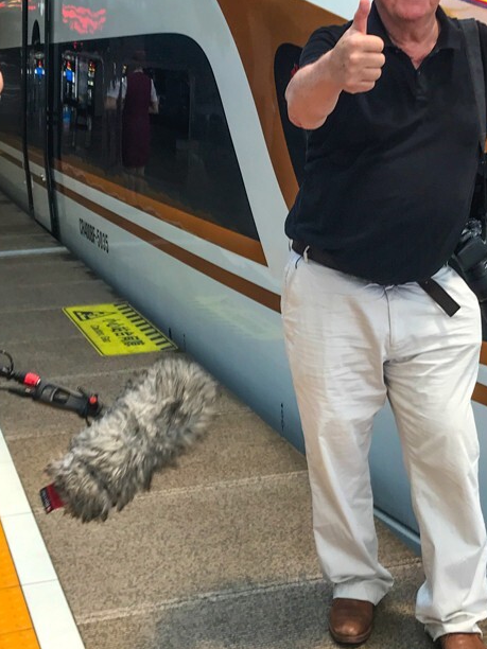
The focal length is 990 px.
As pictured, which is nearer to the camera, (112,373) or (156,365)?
(156,365)

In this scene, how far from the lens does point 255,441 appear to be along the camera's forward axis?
3605 millimetres

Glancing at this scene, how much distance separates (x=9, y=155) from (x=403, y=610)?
821 centimetres

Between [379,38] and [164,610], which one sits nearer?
[379,38]

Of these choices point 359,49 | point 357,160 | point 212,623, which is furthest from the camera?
point 212,623

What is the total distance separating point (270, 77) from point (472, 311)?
1.43 meters

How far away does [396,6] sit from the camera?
2.03m

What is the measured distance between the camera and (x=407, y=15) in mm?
2016

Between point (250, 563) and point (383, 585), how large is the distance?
465mm

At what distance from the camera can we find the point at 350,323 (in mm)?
2212

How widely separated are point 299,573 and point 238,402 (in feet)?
4.31

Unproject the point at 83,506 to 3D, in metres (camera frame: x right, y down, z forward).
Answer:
(-0.31, 0.35, 1.90)

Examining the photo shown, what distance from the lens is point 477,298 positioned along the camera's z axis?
2.32 m

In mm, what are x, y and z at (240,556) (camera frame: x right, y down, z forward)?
(-10, 663, 2853)

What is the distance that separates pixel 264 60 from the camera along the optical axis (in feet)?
11.0

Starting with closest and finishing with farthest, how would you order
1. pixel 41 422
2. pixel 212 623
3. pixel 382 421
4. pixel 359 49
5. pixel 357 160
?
pixel 359 49 < pixel 357 160 < pixel 212 623 < pixel 382 421 < pixel 41 422

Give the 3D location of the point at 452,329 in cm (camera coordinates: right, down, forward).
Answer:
(46, 1, 220)

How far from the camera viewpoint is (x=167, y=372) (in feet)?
7.24

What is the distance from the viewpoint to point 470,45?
81.7 inches

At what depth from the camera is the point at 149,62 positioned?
462 cm

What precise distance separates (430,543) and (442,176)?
33.2 inches

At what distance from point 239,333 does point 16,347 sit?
1449mm

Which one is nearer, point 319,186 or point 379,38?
point 379,38
